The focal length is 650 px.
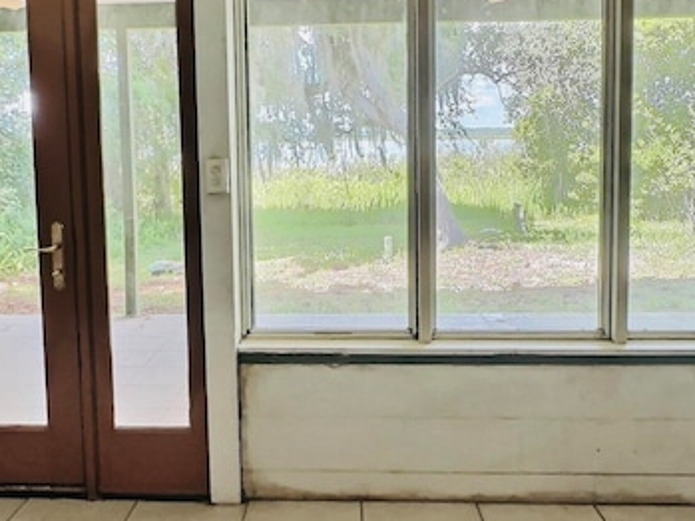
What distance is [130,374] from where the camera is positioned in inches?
104

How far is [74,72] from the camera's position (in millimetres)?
2387

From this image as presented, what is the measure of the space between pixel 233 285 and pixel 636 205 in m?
1.61

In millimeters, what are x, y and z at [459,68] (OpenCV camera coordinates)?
(435, -764, 2535)

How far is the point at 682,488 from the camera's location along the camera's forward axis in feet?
8.90

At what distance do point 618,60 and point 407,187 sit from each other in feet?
3.06

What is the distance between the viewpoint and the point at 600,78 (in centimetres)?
255

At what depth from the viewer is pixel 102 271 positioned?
2.54 m

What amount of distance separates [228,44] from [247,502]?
1.79 meters

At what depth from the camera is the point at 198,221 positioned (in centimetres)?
249

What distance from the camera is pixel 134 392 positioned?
8.69 feet

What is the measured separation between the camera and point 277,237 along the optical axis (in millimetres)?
2676

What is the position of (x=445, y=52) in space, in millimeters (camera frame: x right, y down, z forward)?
(380, -825, 2521)

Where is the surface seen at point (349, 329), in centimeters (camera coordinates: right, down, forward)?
(0, 27, 273)

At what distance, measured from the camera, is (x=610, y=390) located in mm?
2643

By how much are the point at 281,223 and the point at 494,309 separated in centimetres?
94

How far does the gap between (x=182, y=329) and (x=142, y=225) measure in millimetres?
442

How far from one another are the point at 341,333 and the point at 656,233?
1.31m
